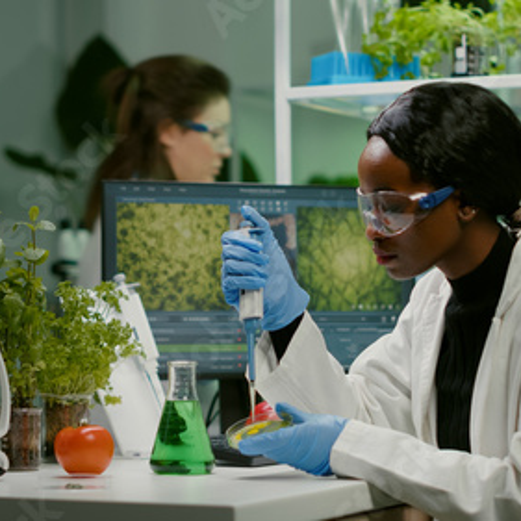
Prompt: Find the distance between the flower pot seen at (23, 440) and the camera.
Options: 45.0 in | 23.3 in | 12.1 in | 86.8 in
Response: 86.8 in

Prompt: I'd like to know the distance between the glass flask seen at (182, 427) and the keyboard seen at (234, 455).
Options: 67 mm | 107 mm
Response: 107 mm

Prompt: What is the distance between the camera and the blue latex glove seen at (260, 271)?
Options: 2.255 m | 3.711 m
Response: 2.255 m

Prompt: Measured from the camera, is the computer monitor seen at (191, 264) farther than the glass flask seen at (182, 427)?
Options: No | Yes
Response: Yes

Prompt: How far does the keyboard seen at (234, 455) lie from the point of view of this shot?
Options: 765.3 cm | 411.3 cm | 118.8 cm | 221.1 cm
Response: 221.1 cm

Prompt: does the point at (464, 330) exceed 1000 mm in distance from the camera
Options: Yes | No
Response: Yes

